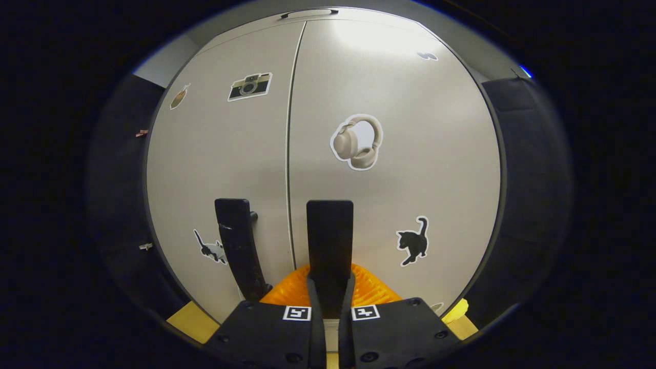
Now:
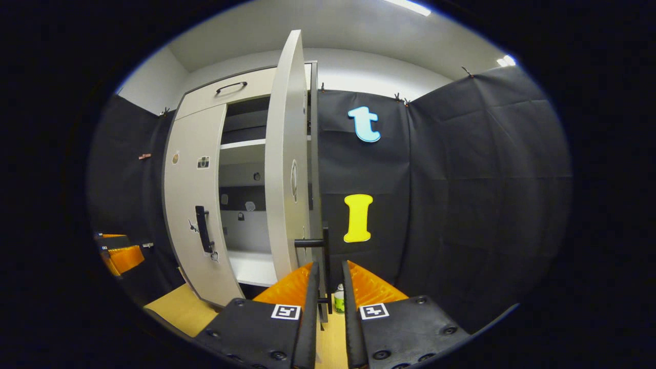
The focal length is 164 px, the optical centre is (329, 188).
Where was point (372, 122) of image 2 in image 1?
hidden
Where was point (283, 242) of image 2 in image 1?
moved
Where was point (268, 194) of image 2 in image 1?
moved
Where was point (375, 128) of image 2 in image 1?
hidden
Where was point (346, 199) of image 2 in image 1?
hidden
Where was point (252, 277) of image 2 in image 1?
hidden
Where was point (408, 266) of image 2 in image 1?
hidden
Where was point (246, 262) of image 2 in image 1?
hidden
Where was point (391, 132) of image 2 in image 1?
hidden
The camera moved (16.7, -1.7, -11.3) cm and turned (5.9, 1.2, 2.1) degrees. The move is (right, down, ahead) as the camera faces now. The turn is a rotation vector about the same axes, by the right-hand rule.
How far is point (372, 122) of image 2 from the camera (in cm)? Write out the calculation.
Same point in image 1: hidden, so can't triangulate
Depth ≈ 74.1 cm
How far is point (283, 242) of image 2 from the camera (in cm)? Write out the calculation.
Same point in image 1: it moved, so can't triangulate
Depth ≈ 11.1 cm
